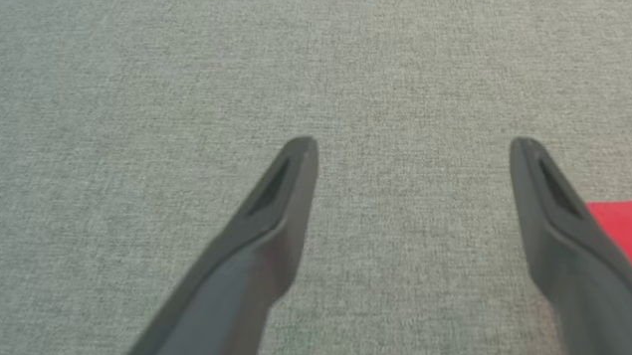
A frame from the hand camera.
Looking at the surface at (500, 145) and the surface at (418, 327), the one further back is the surface at (500, 145).
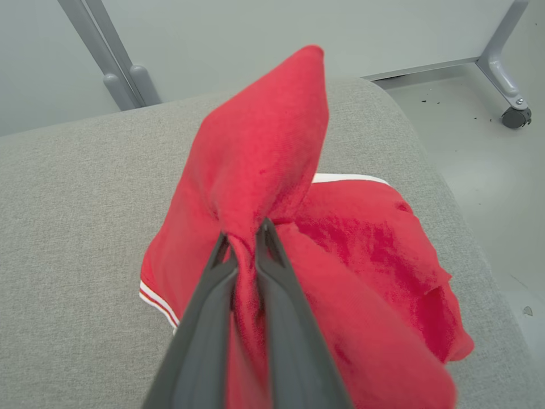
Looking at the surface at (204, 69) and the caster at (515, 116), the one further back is the caster at (515, 116).
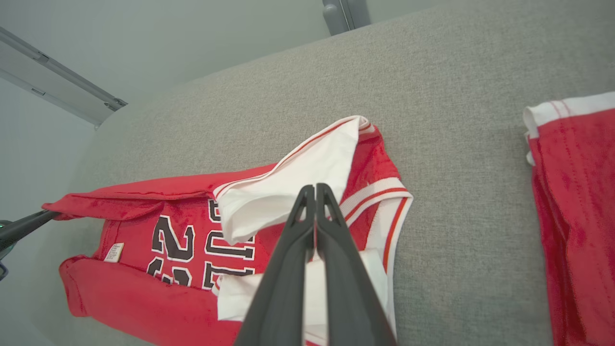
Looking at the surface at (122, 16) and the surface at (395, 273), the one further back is the surface at (122, 16).
